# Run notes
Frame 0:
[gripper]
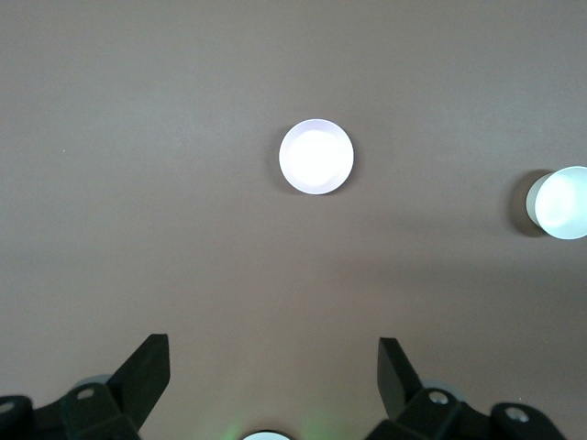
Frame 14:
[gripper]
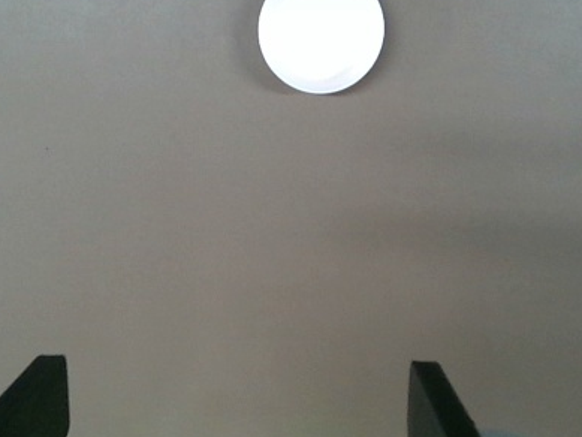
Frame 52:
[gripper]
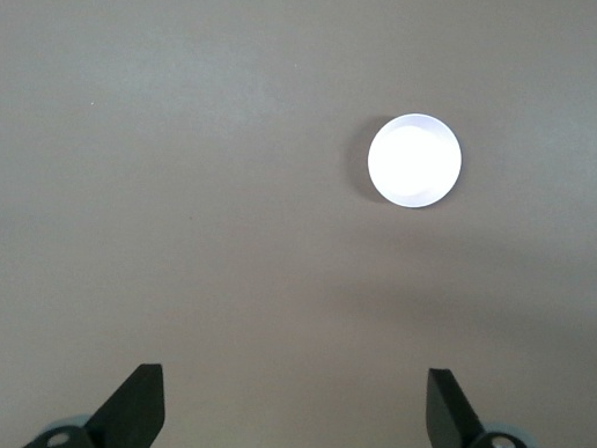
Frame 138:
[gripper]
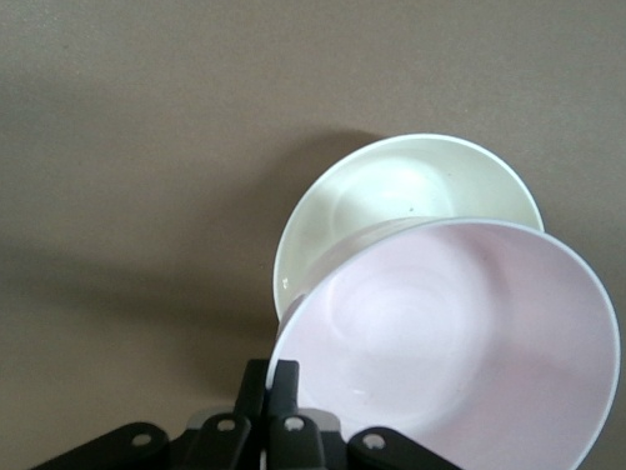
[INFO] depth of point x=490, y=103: 230 millimetres.
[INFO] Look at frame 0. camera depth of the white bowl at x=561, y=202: 596 millimetres.
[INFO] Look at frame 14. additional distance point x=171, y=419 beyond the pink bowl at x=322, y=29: 138 millimetres.
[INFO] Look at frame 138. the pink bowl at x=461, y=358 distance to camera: 194 millimetres.
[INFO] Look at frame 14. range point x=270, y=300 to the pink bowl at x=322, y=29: 303 millimetres.
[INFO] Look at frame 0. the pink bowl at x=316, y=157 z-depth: 609 millimetres.
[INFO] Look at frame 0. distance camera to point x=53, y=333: 686 millimetres.
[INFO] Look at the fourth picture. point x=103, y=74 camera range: 204 millimetres.
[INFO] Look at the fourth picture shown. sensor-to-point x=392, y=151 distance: 213 millimetres.
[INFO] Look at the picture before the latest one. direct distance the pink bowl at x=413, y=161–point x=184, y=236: 343 millimetres.
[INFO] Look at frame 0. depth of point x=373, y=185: 622 millimetres.
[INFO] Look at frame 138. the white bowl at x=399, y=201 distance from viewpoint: 219 millimetres.
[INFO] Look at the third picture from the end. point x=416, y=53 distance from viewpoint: 590 millimetres.
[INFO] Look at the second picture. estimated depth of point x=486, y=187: 626 millimetres.
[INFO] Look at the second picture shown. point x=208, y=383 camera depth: 698 millimetres.
